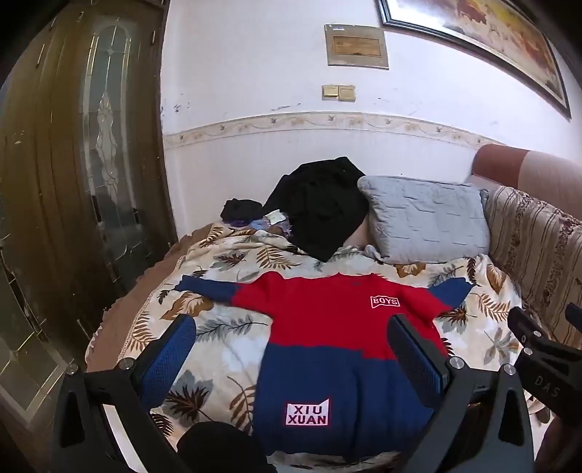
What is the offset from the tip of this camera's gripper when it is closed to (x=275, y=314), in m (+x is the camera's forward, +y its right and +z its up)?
(0.396, -0.035, -0.120)

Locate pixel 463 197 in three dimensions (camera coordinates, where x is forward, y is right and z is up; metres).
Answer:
(0.733, 0.750, 0.234)

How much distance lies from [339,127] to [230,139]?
23.69 inches

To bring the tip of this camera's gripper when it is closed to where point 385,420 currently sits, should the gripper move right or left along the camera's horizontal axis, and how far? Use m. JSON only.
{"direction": "right", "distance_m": 0.162}

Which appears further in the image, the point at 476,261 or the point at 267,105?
the point at 267,105

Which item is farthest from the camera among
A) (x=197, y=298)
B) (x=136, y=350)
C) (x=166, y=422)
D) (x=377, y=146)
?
(x=377, y=146)

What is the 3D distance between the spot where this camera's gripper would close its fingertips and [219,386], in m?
0.34

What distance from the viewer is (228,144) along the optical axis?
1.13 meters

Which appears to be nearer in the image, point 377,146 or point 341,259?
point 341,259

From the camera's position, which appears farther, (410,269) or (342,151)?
(342,151)

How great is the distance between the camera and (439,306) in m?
0.49

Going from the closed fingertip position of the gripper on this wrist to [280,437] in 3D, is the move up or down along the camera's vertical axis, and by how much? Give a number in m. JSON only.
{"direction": "down", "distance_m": 0.272}

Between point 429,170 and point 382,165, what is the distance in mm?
278

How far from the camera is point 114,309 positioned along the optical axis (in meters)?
0.50

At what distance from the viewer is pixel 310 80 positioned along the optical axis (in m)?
0.91

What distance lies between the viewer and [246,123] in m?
1.06

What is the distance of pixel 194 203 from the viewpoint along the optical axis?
4.388 feet

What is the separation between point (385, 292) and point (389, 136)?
83.4 cm

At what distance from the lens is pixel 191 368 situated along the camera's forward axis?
1.248 ft

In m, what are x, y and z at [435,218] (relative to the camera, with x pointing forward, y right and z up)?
(0.730, 0.566, 0.125)

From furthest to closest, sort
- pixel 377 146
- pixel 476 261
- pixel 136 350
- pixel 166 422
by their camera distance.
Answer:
pixel 377 146
pixel 476 261
pixel 136 350
pixel 166 422

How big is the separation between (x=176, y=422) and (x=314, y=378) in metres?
0.28

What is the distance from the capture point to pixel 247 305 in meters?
0.55

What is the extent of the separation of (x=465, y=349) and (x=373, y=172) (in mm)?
949

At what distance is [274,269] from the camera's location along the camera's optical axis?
28.78 inches

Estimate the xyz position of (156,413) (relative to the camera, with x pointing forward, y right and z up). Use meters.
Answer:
(0.282, -0.254, -0.310)

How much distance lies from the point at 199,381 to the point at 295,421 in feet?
0.66
